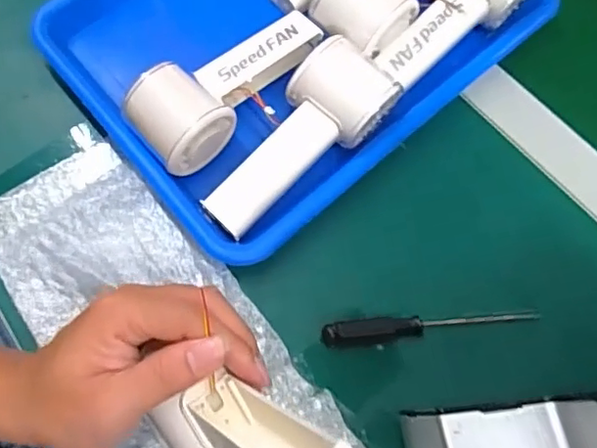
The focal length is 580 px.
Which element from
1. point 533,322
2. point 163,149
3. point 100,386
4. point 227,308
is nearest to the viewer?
point 100,386

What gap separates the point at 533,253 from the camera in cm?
41.3

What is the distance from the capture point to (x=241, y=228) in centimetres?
36.9

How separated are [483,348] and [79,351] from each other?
0.242 m

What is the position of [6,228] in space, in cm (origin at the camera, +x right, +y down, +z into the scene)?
(-20.0, 0.4, 37.2)

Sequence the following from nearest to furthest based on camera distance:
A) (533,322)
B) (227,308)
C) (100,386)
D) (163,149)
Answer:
1. (100,386)
2. (227,308)
3. (163,149)
4. (533,322)

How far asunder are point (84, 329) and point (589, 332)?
306mm

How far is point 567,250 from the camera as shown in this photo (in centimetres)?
41.8

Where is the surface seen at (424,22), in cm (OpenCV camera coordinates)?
(8.9, -14.7, 41.9)

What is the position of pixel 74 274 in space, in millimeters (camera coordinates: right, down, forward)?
(-147, 33, 368)

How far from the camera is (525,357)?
15.41 inches

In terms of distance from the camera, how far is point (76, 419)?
0.917ft

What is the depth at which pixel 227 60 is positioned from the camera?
1.277ft

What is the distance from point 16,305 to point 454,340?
10.80 inches

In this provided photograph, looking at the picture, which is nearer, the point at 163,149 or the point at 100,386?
the point at 100,386

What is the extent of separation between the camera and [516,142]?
1.401ft

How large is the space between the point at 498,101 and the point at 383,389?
21.3cm

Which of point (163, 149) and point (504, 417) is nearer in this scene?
point (504, 417)

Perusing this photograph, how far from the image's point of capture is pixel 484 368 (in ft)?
1.268

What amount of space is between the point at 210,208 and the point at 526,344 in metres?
0.209

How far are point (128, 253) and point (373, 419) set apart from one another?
7.08 inches

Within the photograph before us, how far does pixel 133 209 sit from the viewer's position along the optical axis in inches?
15.13

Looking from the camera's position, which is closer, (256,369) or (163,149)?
(256,369)
